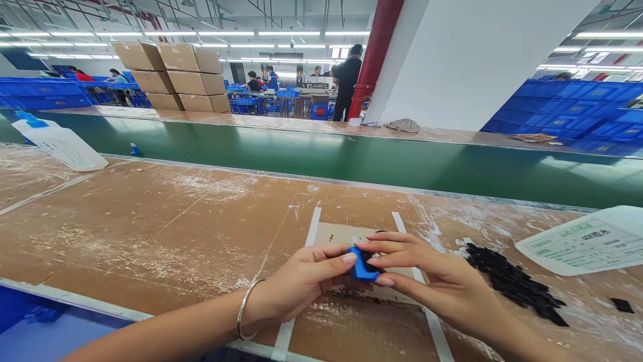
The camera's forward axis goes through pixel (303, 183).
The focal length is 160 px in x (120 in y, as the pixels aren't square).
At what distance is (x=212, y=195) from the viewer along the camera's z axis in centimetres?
41.0

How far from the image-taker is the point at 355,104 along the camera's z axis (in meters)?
1.783

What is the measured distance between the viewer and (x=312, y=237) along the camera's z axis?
0.308 metres

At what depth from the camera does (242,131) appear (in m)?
2.214

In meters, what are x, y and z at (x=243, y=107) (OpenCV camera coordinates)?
(-1.484, -2.495, 3.966)

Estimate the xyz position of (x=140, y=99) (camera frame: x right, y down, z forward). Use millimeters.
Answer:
(-4960, -3402, 4867)

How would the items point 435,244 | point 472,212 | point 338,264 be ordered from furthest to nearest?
point 472,212
point 435,244
point 338,264

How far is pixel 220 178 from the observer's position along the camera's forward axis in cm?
47.8

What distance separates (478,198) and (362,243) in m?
0.502

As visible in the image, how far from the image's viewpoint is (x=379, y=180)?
145.9 cm

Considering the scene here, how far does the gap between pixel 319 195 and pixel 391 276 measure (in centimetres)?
28.1

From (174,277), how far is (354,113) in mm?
2200

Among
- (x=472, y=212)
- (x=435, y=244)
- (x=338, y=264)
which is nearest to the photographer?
(x=338, y=264)

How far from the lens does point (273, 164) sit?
196.3cm

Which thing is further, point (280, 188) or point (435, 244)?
point (280, 188)

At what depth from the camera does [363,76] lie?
1531 mm

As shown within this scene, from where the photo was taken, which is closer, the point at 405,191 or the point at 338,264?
the point at 338,264

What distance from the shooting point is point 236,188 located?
1.427 feet

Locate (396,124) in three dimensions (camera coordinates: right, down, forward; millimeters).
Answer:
(643, -546, 1110)

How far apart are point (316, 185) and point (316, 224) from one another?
163 millimetres

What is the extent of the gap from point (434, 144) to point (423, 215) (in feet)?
3.670

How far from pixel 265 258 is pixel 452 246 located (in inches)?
13.77
